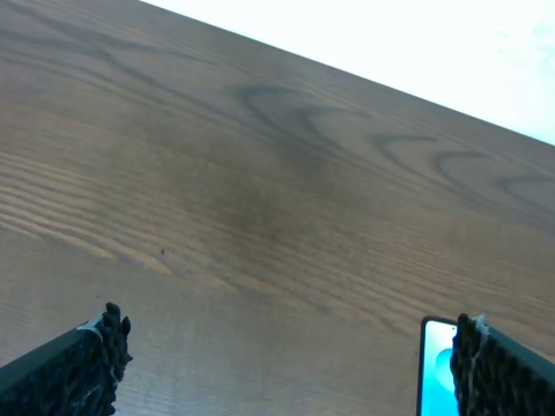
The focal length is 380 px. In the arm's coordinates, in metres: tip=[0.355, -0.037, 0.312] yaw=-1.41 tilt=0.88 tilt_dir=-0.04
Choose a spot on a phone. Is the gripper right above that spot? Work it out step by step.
Phone: at (435, 383)
Where the gripper would land: (216, 361)
Offset right in the picture ≈ 0.242 m
Offset up in the picture ≈ -0.020 m
Picture right, in the arm's axes = (cos(yaw), sin(yaw)) = (cos(-1.41), sin(-1.41)) = (0.160, -0.987)
Picture up, in the arm's axes = (-sin(yaw), cos(yaw)) = (0.987, 0.160)
Move = offset right × picture right + offset up × picture up = 0.242 × (0.160, -0.987) + (-0.020) × (0.987, 0.160) = (0.019, -0.242) m
New position = tip + move = (0.355, -0.037) + (0.019, -0.242) = (0.374, -0.279) m
Length of the move = √(0.019² + (-0.242)²) = 0.243 m
Lined up (within 0.02 m)? 0.243 ≥ 0.02, so no
